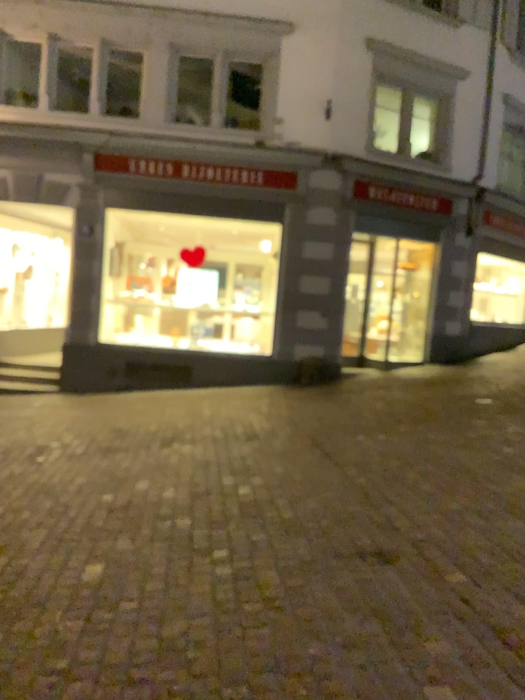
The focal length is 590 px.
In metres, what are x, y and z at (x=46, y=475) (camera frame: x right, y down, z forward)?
(-1.70, 1.06, 4.66)

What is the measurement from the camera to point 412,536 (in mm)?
3193

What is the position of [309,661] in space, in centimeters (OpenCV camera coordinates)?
(17, 113, 208)

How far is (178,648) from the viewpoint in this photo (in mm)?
2201

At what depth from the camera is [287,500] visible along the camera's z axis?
3.83 m

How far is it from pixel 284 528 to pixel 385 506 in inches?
28.1

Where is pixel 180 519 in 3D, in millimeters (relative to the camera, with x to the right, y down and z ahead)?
(-492, 1077, 3572)

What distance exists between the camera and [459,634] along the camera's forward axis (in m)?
2.22

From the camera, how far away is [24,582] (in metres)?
2.80

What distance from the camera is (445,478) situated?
417cm

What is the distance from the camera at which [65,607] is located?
254 cm

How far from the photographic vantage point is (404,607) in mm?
2439

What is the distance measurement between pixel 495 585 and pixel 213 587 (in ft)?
4.13

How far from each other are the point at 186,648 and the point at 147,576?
0.67m

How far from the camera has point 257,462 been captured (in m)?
4.82
